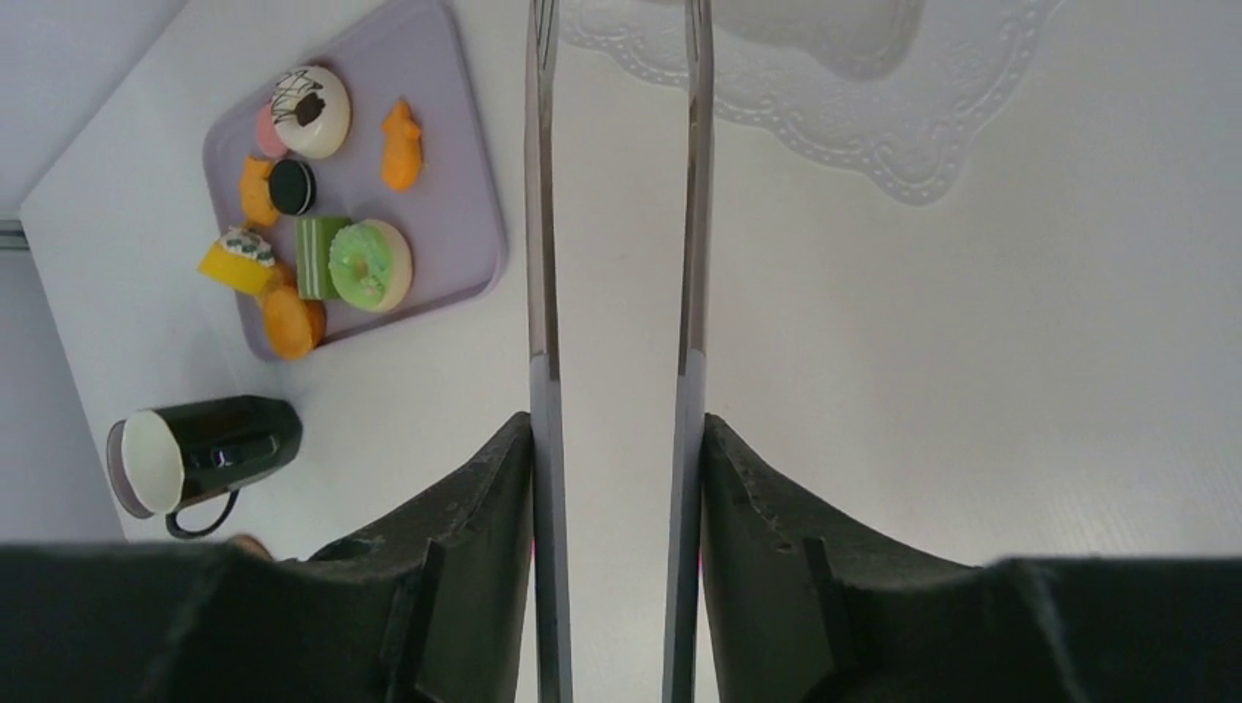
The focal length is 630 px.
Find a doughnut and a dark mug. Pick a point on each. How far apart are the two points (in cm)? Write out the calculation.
Doughnut: at (368, 257), depth: about 45.8 cm
Dark mug: at (195, 450), depth: about 47.7 cm
Offset across the image: about 20.1 cm
Depth offset = 47.7 - 45.8 = 1.9 cm
Total distance = sqrt(offset across the image^2 + depth offset^2) = sqrt(20.1^2 + 1.9^2) = 20.2 cm
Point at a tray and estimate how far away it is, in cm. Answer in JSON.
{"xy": [394, 57], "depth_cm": 46.1}
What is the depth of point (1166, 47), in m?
0.266
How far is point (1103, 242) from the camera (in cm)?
28.5
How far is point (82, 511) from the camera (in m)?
0.785
